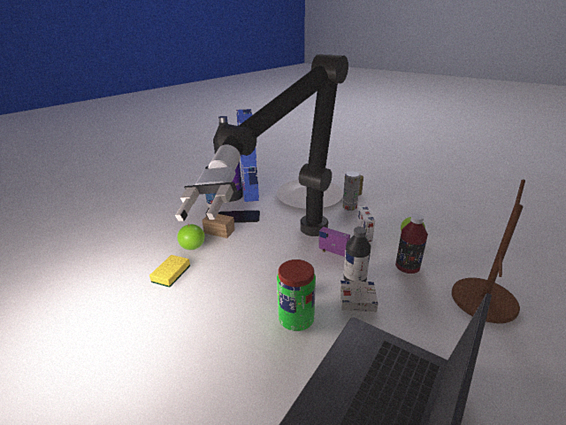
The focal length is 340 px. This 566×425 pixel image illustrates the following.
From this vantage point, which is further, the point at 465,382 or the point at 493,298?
the point at 493,298

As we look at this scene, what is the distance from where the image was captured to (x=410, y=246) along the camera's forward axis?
88.6 centimetres

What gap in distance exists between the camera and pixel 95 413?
0.619 meters

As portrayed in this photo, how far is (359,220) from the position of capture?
1.098 metres

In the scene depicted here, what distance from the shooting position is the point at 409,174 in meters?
1.483

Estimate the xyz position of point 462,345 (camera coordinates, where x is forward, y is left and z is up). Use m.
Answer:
(0.572, -0.301, -0.223)

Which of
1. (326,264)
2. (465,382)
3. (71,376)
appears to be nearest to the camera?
(465,382)

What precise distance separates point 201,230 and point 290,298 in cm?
42.8

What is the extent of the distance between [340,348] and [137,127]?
2.034m

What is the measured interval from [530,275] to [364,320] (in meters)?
0.490

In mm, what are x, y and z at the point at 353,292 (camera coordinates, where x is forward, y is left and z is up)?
(831, -171, -194)

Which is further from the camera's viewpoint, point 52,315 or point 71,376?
point 52,315

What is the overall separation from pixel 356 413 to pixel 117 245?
84.2 cm

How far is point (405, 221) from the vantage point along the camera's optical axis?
1049mm

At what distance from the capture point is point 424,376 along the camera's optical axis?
653 mm

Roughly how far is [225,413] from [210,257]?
1.543ft

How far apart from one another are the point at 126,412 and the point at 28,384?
22.2 centimetres

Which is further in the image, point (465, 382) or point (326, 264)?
point (326, 264)

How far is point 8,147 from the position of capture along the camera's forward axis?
193.0 cm

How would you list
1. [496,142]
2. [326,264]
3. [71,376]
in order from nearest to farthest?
[71,376] → [326,264] → [496,142]

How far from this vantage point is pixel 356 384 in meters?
0.643

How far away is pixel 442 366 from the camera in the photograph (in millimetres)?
672

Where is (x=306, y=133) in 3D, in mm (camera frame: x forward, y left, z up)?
(2029, -139, 470)
